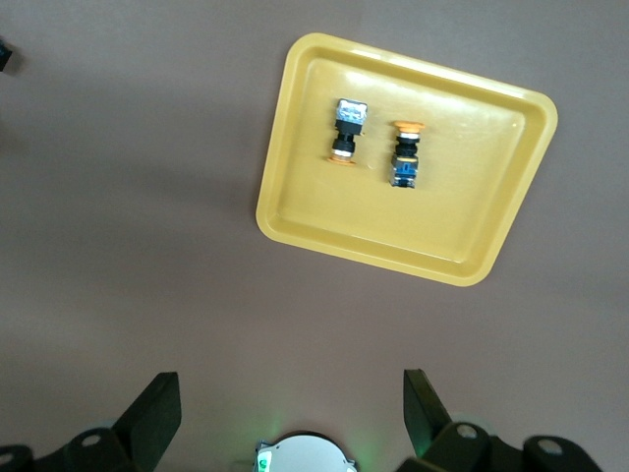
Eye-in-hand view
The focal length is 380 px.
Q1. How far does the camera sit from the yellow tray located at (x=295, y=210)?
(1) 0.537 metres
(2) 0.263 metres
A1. (1) 0.537 metres

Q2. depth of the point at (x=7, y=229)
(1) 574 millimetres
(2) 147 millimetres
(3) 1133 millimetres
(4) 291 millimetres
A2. (1) 574 millimetres

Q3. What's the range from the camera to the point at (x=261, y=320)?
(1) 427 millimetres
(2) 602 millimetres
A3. (2) 602 millimetres

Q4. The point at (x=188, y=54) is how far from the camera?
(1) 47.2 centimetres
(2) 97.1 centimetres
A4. (1) 47.2 centimetres

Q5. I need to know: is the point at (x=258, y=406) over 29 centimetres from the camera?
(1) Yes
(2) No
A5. (1) Yes

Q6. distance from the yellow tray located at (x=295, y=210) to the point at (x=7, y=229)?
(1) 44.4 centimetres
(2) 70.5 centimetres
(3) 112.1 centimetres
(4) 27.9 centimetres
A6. (1) 44.4 centimetres

